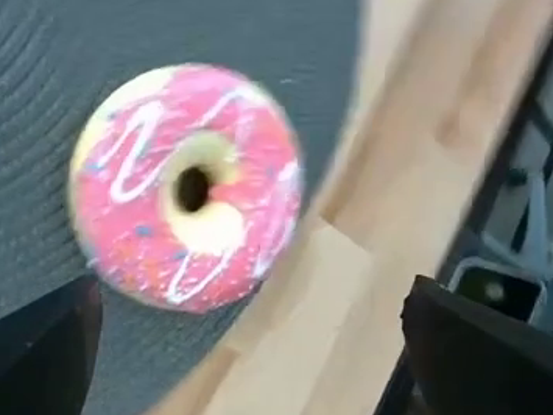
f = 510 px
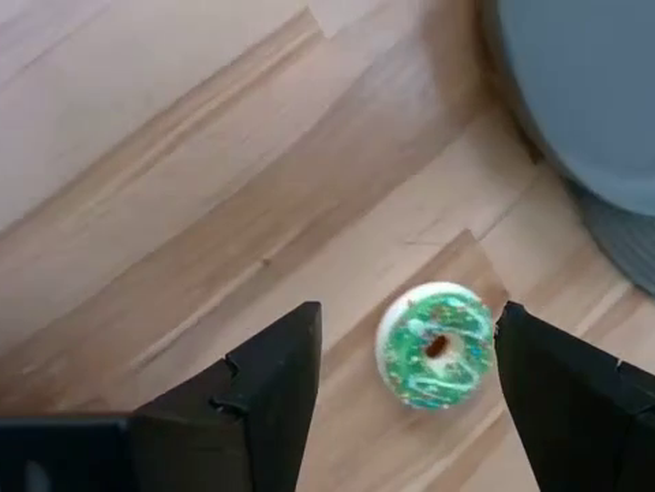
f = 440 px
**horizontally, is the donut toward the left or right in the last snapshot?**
right

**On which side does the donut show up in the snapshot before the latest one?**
left

